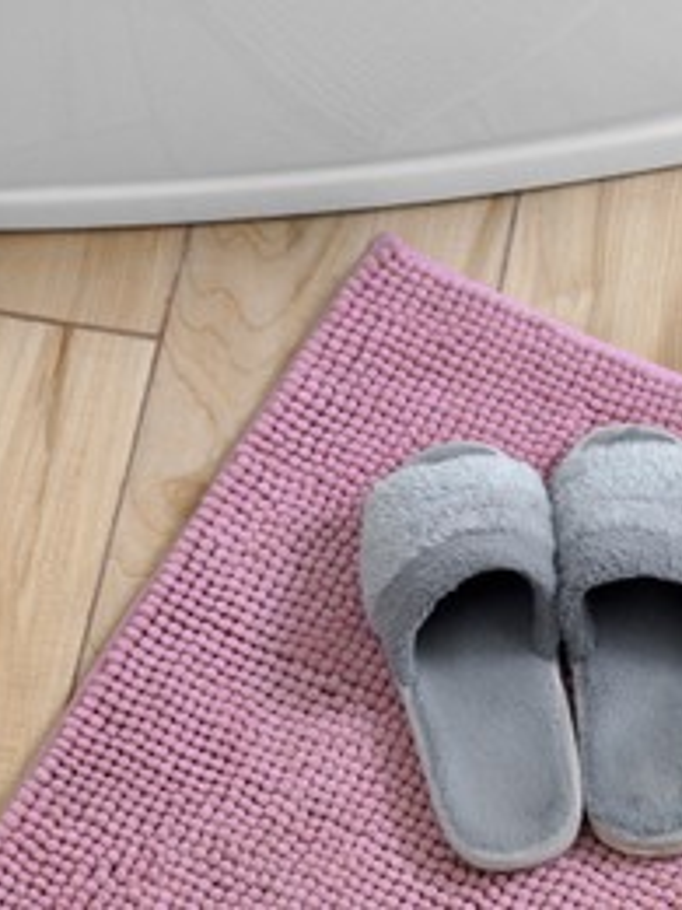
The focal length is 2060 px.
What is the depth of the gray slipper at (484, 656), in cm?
118.9
